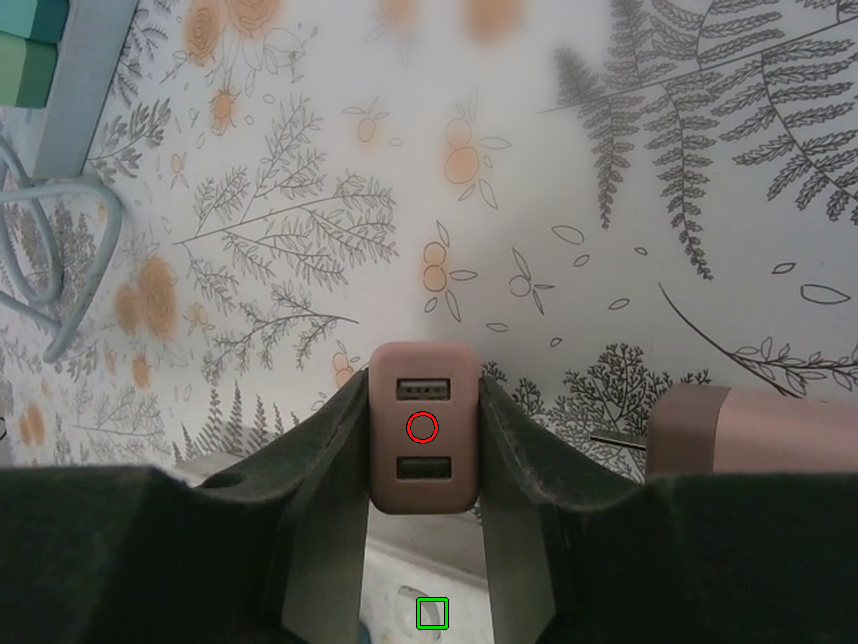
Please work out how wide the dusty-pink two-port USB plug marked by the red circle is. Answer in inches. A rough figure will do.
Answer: 1 inch.
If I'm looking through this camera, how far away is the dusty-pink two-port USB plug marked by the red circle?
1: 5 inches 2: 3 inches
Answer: 1
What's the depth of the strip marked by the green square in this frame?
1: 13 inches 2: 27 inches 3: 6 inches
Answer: 3
